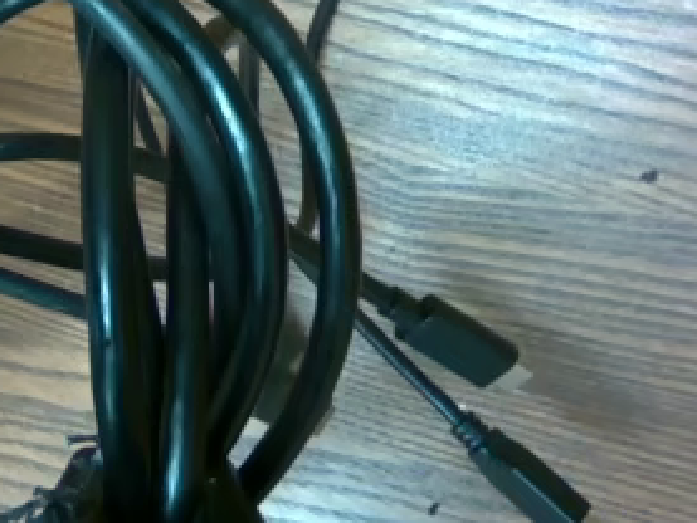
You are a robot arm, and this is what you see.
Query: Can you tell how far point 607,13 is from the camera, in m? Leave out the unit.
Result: 0.254
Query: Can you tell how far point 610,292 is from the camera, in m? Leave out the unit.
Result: 0.261
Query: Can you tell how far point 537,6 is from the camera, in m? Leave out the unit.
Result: 0.256
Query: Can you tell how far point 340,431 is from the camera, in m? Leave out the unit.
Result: 0.274
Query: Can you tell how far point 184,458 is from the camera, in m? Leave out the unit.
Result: 0.081
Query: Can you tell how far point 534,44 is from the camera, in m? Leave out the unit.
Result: 0.257
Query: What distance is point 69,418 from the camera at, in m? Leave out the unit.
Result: 0.285
